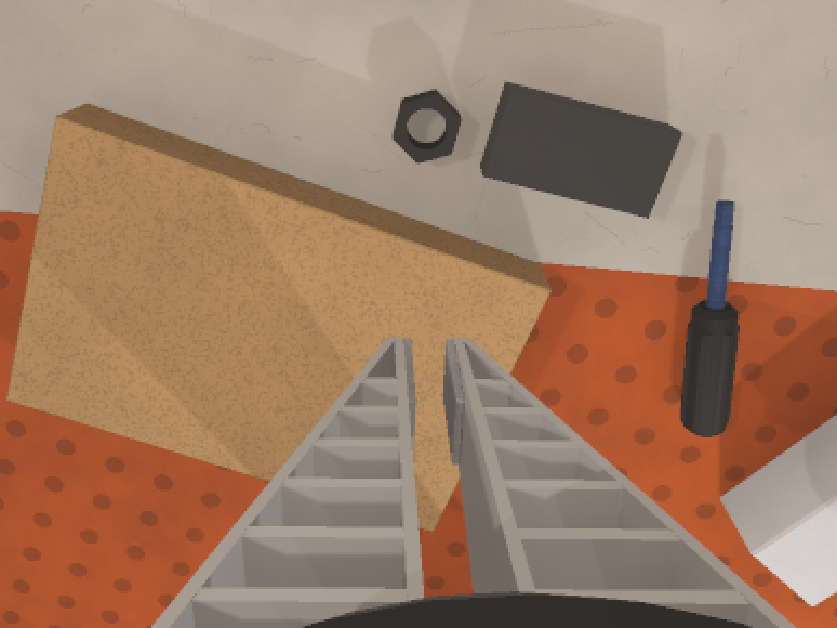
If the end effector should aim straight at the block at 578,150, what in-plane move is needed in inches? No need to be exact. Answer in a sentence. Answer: Jog 3 inches to the right and 0 inches up.
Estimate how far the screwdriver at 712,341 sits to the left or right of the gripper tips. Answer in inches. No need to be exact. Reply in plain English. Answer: 5 inches to the right to line up with the screwdriver at 712,341.
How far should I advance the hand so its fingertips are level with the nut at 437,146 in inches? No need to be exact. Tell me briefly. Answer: Still 7 inches.
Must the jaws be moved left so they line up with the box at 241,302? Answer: yes
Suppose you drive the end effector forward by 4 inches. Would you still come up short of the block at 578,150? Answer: yes
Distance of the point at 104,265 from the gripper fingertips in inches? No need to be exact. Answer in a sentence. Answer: The point at 104,265 is 8 inches away.
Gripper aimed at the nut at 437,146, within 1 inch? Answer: yes
